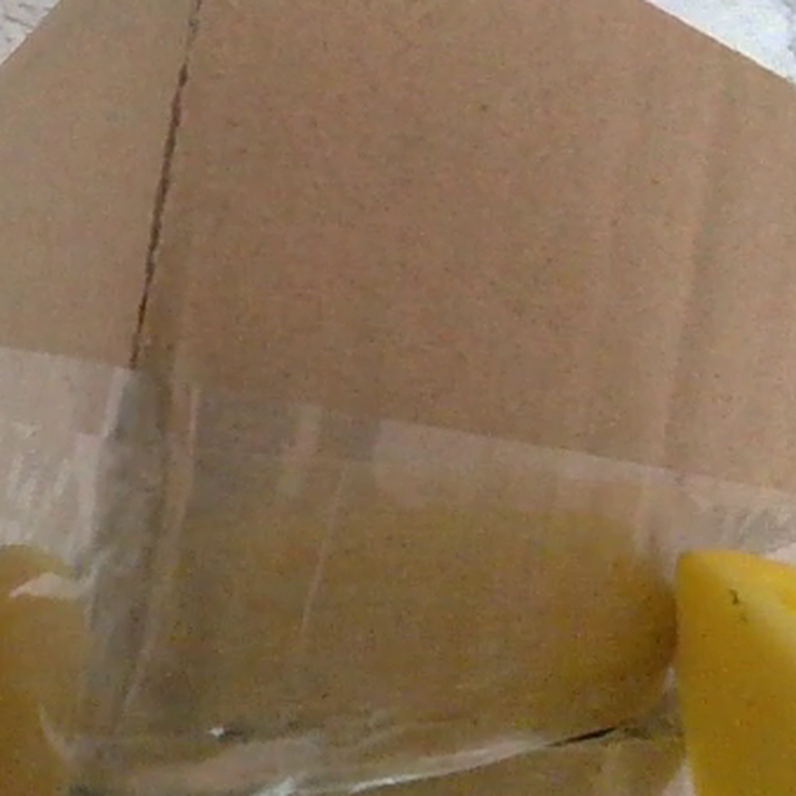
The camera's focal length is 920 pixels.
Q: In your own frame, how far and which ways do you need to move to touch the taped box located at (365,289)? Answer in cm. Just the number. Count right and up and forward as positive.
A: (+0.5, +3.9, -0.4)
